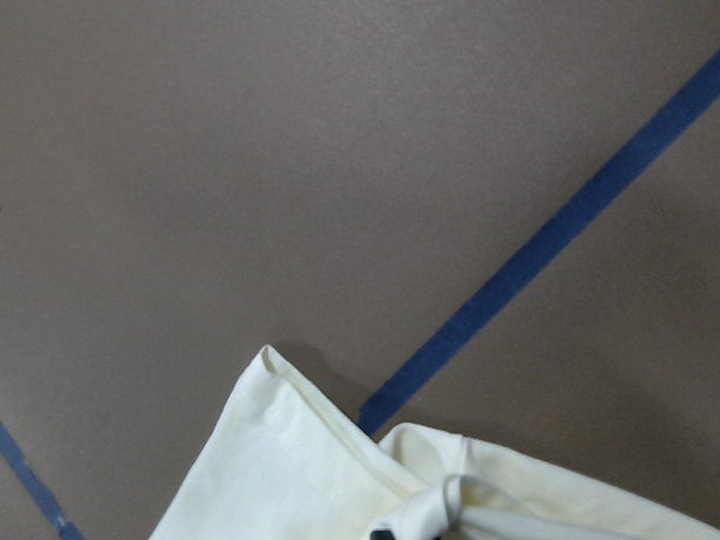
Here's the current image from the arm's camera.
| closest to lens, point (572, 372) or point (74, 499) | point (572, 372) |
